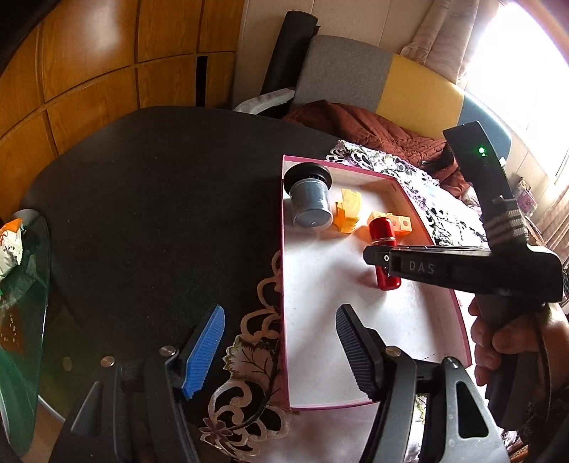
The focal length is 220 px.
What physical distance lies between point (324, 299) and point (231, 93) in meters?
1.464

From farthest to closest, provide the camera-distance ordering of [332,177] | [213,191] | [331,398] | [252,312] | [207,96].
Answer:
[207,96] → [332,177] → [213,191] → [252,312] → [331,398]

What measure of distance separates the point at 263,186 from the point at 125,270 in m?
0.205

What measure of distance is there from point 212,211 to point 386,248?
19.4 cm

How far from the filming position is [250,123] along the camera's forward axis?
1.458 ft

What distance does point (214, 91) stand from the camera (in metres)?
0.967

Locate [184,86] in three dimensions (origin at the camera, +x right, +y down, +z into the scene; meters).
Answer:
(-0.461, -0.783, 0.769)

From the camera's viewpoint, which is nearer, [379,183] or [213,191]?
[213,191]

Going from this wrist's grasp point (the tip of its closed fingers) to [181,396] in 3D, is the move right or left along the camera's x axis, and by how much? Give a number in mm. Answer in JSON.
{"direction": "left", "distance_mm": 33}

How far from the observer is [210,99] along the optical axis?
0.969m

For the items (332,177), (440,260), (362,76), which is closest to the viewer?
(440,260)

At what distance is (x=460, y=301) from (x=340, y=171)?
26.1 cm

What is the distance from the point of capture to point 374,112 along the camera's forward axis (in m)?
0.763

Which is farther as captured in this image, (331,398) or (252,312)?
(252,312)

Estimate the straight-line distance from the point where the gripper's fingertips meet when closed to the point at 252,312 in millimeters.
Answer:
58

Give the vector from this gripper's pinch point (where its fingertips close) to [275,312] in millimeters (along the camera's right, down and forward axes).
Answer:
(-4, 20, 52)

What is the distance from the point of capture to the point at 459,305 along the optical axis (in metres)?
0.169

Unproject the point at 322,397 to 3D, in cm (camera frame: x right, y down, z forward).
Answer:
(3.3, 11.5, 13.9)

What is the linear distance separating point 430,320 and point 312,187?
0.200 meters

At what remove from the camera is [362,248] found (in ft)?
0.790

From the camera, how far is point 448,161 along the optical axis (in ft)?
1.823

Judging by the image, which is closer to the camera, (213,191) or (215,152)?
(213,191)

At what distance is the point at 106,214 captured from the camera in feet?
0.740

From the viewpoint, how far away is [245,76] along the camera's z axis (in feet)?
3.521

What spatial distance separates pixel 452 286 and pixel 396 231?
0.573 ft

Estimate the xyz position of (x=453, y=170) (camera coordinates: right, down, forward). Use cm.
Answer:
(60.8, -27.5, 54.8)

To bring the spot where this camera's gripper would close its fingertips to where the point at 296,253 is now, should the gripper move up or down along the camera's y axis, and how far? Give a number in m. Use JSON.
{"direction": "up", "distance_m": 0.030}
